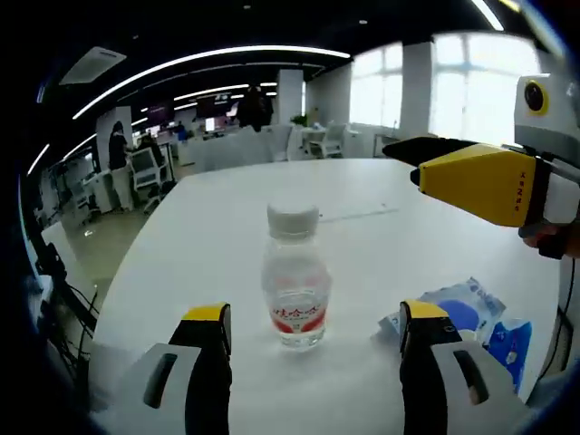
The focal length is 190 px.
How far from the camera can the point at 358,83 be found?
10.871ft

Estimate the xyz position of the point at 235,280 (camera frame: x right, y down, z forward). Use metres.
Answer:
(-0.119, 0.092, 0.284)

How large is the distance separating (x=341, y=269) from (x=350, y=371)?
0.171 meters

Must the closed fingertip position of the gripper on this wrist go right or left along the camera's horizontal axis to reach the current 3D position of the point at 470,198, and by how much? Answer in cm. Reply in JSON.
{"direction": "right", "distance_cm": 5.0}

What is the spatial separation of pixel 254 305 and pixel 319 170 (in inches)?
26.65

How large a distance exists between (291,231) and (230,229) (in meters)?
0.343

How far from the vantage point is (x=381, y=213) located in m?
0.486

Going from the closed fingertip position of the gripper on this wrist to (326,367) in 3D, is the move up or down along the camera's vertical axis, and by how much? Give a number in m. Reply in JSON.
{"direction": "down", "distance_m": 0.112}

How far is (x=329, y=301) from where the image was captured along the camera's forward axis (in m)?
0.258

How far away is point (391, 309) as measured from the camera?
0.239m

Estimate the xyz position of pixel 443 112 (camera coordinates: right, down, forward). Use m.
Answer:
(1.853, -1.521, 1.843)

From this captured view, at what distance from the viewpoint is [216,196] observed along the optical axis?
58.0 cm

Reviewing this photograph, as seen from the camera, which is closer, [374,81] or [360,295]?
[360,295]

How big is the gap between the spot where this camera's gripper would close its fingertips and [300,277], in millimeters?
14

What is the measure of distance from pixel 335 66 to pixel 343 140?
110.34 inches

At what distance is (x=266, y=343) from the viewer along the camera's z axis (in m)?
0.198

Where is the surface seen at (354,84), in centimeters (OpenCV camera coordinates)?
(102.1, -310.5, 342.1)

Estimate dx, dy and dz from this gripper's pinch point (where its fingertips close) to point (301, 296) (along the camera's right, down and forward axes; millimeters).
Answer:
(-3, 1, 4)

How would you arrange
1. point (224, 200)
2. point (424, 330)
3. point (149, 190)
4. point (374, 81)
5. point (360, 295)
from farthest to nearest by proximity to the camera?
point (374, 81), point (149, 190), point (224, 200), point (360, 295), point (424, 330)

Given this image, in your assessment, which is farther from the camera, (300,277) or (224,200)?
(224,200)

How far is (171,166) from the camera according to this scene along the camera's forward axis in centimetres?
266.4

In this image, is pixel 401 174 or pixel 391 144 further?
pixel 401 174

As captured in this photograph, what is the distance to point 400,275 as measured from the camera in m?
0.295

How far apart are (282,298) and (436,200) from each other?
2.199ft

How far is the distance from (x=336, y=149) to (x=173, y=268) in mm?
3169

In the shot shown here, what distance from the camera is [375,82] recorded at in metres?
2.871

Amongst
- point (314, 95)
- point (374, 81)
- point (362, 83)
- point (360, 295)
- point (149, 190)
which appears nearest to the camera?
point (360, 295)
